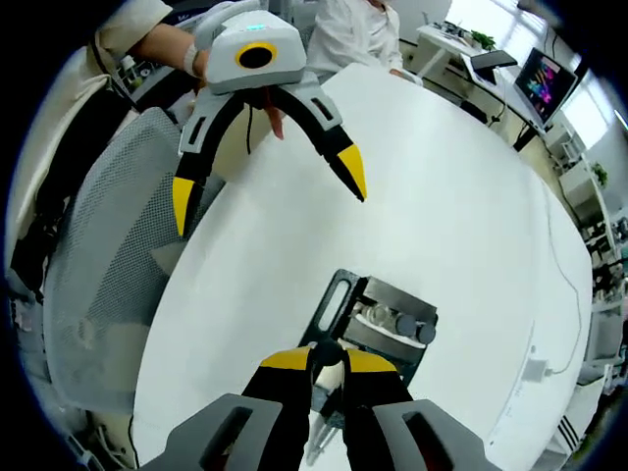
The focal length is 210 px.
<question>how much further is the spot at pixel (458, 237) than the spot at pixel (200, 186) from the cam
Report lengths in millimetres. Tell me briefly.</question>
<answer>102 mm, approximately.</answer>
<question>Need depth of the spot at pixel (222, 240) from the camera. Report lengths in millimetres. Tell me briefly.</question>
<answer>Somewhere near 227 mm.</answer>
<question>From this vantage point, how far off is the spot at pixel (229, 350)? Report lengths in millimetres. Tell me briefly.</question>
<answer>Around 195 mm.</answer>
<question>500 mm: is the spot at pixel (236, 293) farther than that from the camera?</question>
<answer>No.</answer>
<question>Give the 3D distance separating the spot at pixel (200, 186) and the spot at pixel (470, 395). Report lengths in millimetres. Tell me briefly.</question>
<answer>Roughly 411 mm.</answer>
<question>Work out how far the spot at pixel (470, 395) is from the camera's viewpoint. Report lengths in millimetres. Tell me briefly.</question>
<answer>Approximately 188 mm.</answer>
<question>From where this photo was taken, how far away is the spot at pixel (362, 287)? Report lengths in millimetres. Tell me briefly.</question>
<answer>187 mm or so.</answer>
